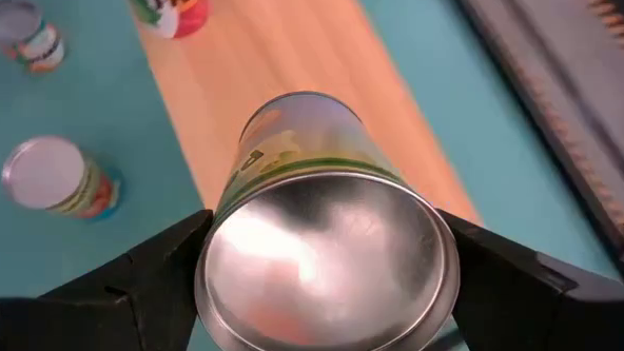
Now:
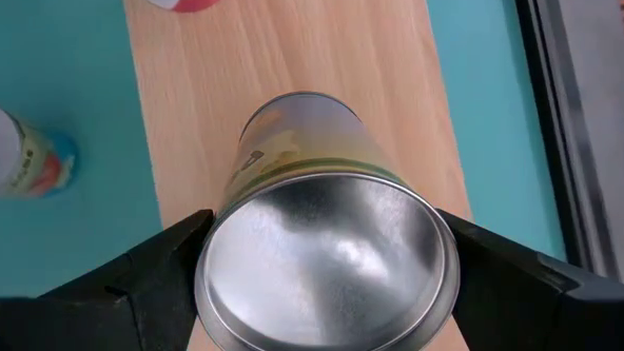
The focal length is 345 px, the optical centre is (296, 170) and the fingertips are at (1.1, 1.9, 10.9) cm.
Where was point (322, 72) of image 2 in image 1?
[301, 77]
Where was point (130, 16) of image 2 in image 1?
[147, 50]
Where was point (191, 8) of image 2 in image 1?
[186, 34]
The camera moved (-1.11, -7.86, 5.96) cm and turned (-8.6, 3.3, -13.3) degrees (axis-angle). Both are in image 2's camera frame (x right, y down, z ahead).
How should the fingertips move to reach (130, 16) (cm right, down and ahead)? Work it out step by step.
In image 1: (147, 50)
Lens distortion: small
With the camera's turn undone = (147, 50) rotated by (8.6, -3.3, 13.3) degrees = (152, -53)
Parallax in y = -53 - 16 = -69 px
Pixels from centre = -53 - 170 = -223 px
Depth = (focal length * move down - pixels from centre * move ahead) / parallax = (345 * (-7.86) - (-223) * 5.96) / (-69) = (-2711.7 - (-1329.08)) / (-69) = -1382.62 / (-69) = 20.0 cm
Right of the camera = (x - centre x) * depth / focal length = (130 - 296) * 20.0 / 345 = -9.6 cm
Down from the camera = (y - centre y) * depth / focal length = (16 - 170) * 20.0 / 345 = -8.9 cm
Offset = (right, down, depth) - fingertips = (-9.6, -8.9, 20.0) - (1.1, 1.9, 10.9) = (-10.7, -10.8, 9.1) cm
Would the fingertips close on that exact spot? no
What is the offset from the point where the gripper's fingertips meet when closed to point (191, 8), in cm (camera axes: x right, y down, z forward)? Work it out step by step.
In image 1: (186, 34)
Lens distortion: small
With the camera's turn undone = (186, 34) rotated by (8.6, -3.3, 13.3) degrees = (198, -60)
Parallax in y = -60 - 8 = -68 px
Pixels from centre = -60 - 170 = -230 px
Depth = (focal length * move down - pixels from centre * move ahead) / parallax = (345 * (-7.86) - (-230) * 5.96) / (-68) = (-2711.7 - (-1370.8)) / (-68) = -1340.9 / (-68) = 19.7 cm
Right of the camera = (x - centre x) * depth / focal length = (191 - 296) * 19.7 / 345 = -6.0 cm
Down from the camera = (y - centre y) * depth / focal length = (8 - 170) * 19.7 / 345 = -9.3 cm
Offset = (right, down, depth) - fingertips = (-6.0, -9.3, 19.7) - (1.1, 1.9, 10.9) = (-7.1, -11.2, 8.8) cm
Would the fingertips close on that exact spot? no
